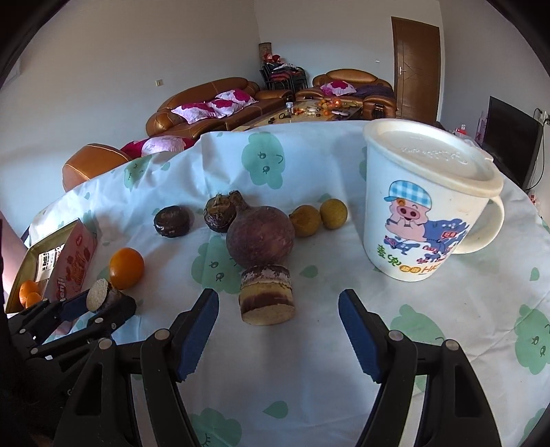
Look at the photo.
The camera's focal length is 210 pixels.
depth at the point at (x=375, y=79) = 249.1 cm
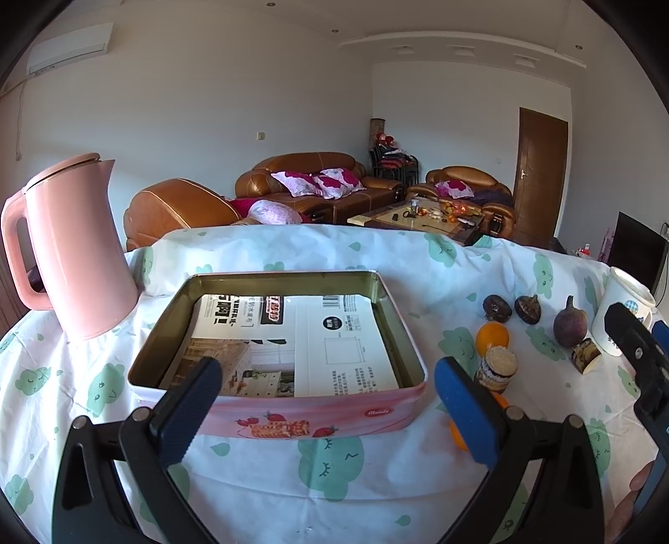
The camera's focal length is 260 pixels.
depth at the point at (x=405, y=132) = 372.6 cm
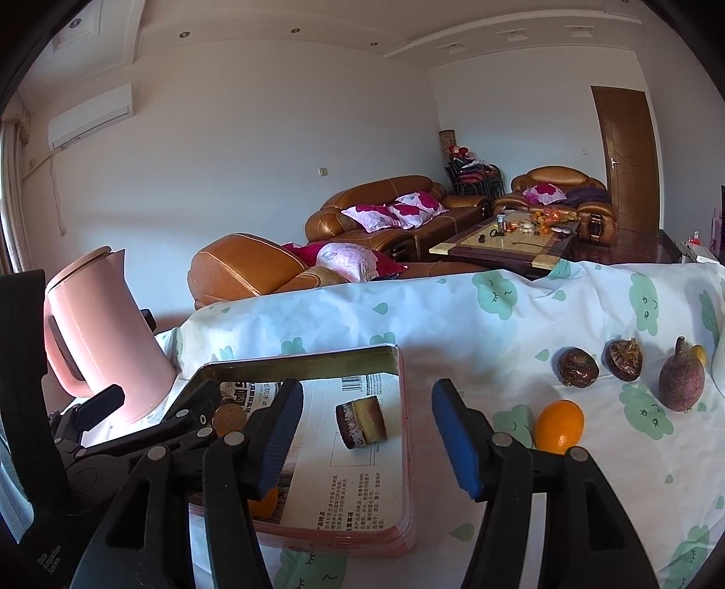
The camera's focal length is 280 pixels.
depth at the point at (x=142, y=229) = 159.1 cm
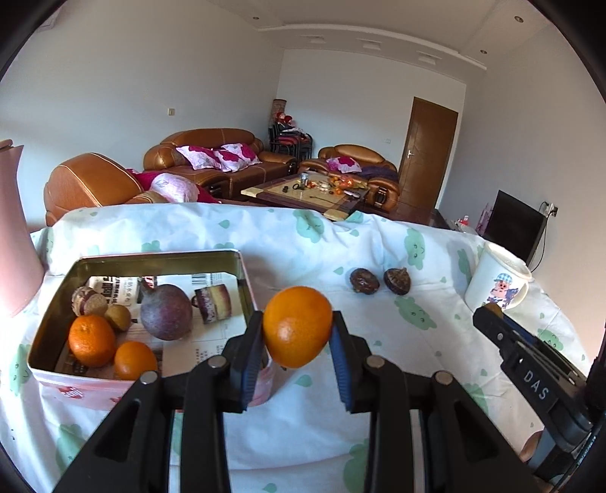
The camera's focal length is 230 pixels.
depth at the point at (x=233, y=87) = 273.6 cm
